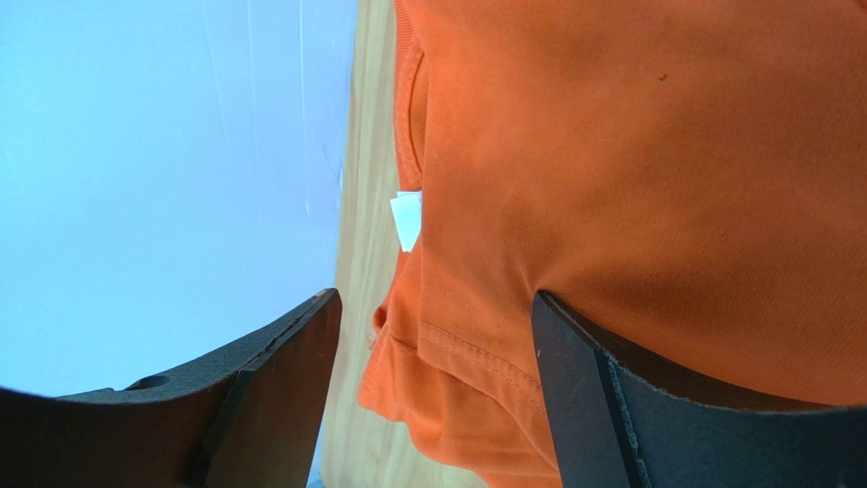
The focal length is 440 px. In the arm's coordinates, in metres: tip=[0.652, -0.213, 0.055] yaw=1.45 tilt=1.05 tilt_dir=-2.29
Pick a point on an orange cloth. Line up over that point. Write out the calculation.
Orange cloth: at (630, 134)
Going straight down, the gripper lands at: (471, 293)
Offset right in the image: about 0.045 m
Offset up in the image: about 0.059 m
Image right, in the arm's axes = (cos(yaw), sin(yaw)) = (cos(1.45), sin(1.45)) = (0.121, 0.993)
Image up, in the arm's axes = (-sin(yaw), cos(yaw)) = (-0.993, 0.121)
Move = offset right * image right + offset up * image up = 0.045 * (0.121, 0.993) + 0.059 * (-0.993, 0.121) = (-0.053, 0.052) m
Goal = tip + move = (0.652, -0.213) + (-0.053, 0.052) = (0.599, -0.161) m
Distance to move = sqrt((-0.053)^2 + 0.052^2) = 0.074 m
Lined up already (within 0.02 m)? 0.074 >= 0.02, so no
